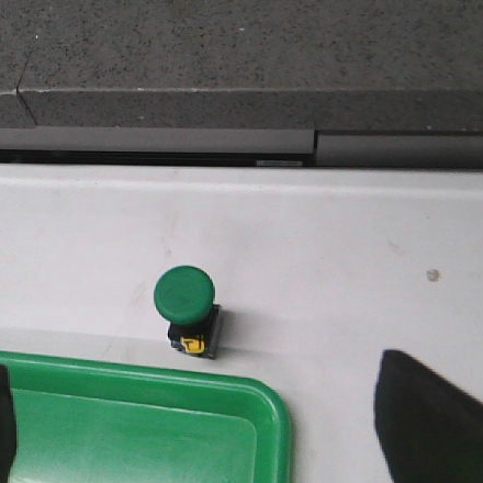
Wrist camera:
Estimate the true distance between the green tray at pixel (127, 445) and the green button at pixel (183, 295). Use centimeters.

approx. 11.6 cm

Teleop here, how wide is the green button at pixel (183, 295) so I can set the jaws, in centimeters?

approx. 3.7 cm

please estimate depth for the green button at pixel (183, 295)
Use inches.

approx. 12.9 in

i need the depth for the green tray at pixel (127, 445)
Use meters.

approx. 0.365 m

